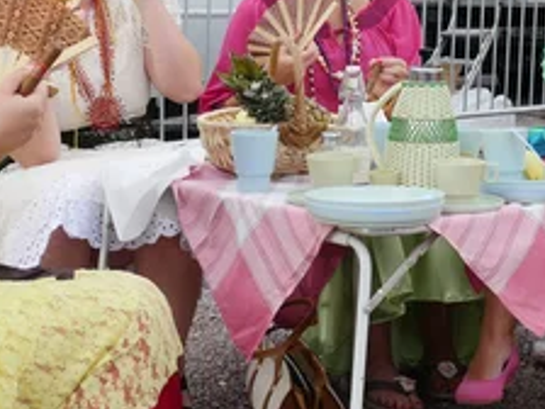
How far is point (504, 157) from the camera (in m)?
2.586
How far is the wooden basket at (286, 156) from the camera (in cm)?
279.9
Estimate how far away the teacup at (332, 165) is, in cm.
246.9
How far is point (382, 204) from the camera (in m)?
2.210
